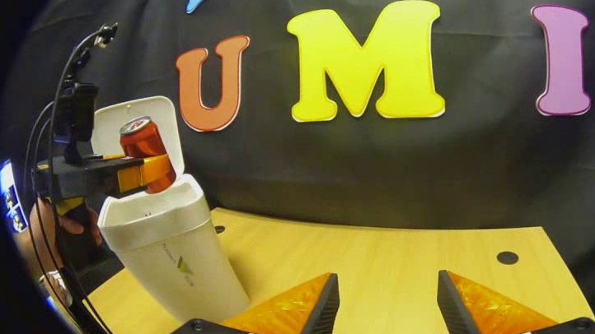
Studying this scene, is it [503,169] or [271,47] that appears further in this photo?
[271,47]

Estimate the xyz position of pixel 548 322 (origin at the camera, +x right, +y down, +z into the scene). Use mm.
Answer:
(89, 76, 50)

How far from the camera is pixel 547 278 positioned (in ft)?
1.08

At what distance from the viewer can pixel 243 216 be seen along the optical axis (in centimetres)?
91.4

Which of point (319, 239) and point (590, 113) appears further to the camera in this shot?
point (319, 239)

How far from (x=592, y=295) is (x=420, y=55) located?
1.22m

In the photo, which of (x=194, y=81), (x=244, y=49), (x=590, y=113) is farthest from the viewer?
(x=194, y=81)

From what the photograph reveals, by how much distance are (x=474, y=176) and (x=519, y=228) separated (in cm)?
27.3

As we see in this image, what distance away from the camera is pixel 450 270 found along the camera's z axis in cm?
48.2

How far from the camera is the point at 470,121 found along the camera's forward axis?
470 millimetres

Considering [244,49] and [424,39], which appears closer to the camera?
[424,39]

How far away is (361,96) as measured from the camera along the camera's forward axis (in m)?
0.57

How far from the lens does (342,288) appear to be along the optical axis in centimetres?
51.1

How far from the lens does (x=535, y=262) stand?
39.2cm

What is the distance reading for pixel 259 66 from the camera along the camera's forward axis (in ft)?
2.20

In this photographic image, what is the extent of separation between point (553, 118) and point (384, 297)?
0.59 m

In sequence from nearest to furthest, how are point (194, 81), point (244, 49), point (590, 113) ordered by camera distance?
point (590, 113)
point (244, 49)
point (194, 81)

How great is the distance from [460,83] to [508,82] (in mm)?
111

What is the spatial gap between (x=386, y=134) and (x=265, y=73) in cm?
36.8

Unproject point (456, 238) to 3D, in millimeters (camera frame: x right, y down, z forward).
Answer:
(410, 228, 587)

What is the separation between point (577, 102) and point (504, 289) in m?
0.52

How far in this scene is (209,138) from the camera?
0.82m

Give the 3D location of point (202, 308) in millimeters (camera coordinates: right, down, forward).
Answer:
(-215, 298, 422)
